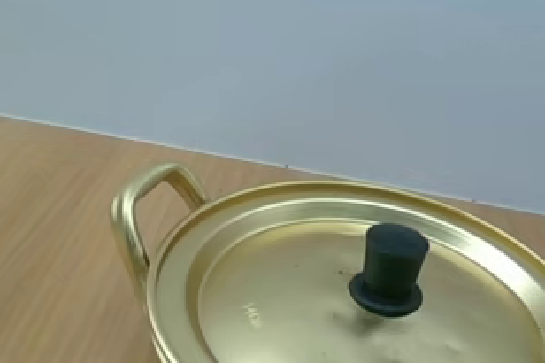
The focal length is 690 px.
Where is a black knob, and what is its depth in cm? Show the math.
Location: (390, 268)
Edges: (380, 313), (402, 226)
Size in the image = √((402 - 380)² + (313 - 226)²) = 90 px
Real size ≈ 3.2 cm
Depth = focal length × real size / size in the image = 690 × 3.2 / 90 = 24.5 cm
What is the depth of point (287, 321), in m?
0.234
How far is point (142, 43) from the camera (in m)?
0.439
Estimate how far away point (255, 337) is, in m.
0.227
